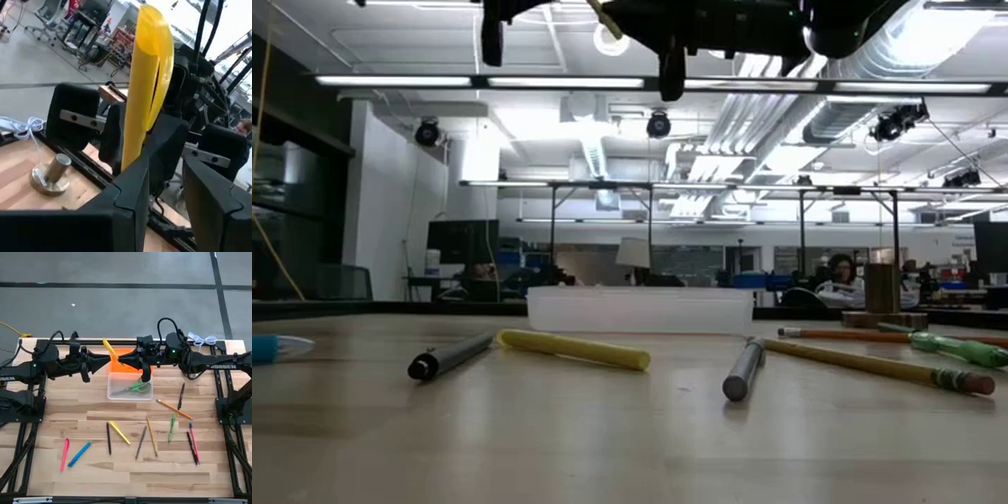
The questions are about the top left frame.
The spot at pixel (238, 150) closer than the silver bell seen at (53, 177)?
yes
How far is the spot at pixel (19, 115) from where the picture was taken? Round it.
Close to 246 cm.
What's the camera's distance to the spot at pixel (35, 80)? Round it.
Maybe 342 cm.
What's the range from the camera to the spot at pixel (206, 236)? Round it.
Estimated at 7 cm.
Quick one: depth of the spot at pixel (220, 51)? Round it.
415 cm or so.
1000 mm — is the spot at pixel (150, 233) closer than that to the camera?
yes
